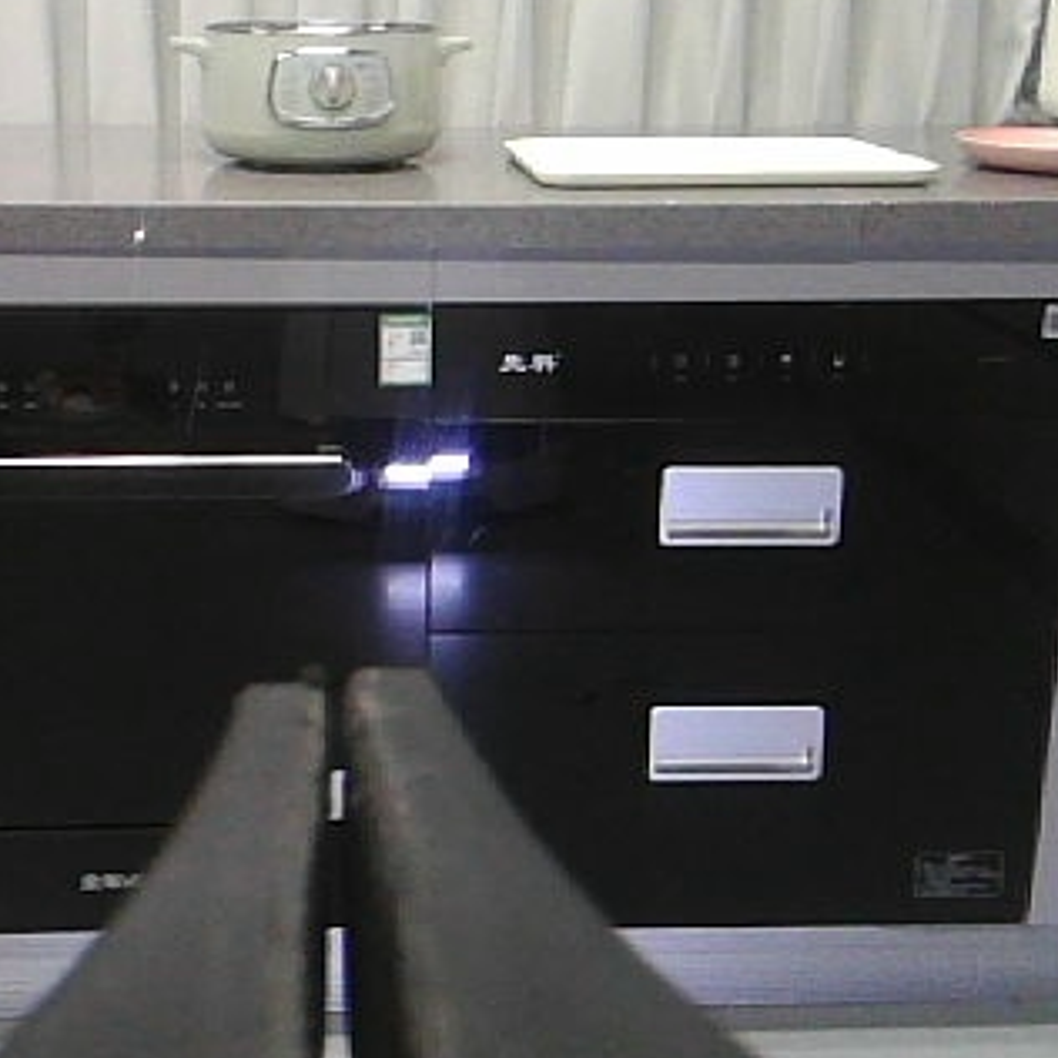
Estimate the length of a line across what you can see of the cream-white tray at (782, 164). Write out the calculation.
Physical span ≈ 39.0 cm
Edges: (510, 164), (935, 164)
Span in the image = 935 − 510 = 425 px
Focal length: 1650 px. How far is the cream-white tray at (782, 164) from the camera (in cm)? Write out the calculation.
Distance from the camera = focal length × physical span ÷ span in the image = 1650 × 39.0 ÷ 425 = 151.4 cm
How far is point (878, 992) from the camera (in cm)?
163.2
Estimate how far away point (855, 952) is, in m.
1.62
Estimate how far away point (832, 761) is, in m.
1.56
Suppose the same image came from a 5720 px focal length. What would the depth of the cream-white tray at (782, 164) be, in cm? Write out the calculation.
Distance from the camera = focal length × physical span ÷ span in the image = 5720 × 39.0 ÷ 425 = 524.9 cm
